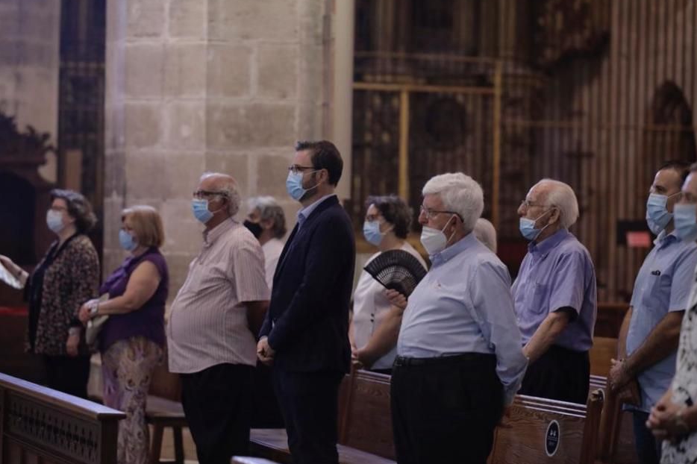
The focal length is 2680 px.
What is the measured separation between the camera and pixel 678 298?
26.2ft

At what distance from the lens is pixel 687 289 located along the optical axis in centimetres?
794

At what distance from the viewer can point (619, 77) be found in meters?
31.2

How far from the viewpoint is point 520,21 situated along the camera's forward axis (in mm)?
33899

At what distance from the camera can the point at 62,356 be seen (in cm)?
1363

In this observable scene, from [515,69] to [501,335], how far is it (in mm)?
25588

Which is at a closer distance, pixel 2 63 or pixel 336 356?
pixel 336 356

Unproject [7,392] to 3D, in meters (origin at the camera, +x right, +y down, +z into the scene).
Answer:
(-1.26, 0.60, 9.94)

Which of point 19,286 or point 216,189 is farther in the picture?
point 19,286

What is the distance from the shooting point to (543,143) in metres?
33.8

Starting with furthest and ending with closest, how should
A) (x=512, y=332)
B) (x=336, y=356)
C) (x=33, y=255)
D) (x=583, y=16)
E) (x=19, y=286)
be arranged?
(x=583, y=16)
(x=33, y=255)
(x=19, y=286)
(x=336, y=356)
(x=512, y=332)

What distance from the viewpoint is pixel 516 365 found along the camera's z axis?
7915mm

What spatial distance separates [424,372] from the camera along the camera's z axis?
26.2 ft

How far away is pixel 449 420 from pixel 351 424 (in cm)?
360

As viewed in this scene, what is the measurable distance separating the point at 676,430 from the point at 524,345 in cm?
354

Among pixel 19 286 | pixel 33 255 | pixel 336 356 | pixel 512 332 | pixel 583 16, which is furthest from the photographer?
pixel 583 16

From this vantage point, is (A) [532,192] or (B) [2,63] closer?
(A) [532,192]

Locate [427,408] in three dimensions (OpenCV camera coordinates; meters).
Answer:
(0.24, 0.52, 7.97)

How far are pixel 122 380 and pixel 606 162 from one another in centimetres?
1931

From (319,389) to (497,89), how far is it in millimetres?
15159

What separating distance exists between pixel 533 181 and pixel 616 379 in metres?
24.9

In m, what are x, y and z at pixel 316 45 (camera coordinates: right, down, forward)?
(-0.19, -1.13, 16.19)

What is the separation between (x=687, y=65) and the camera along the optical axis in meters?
27.6
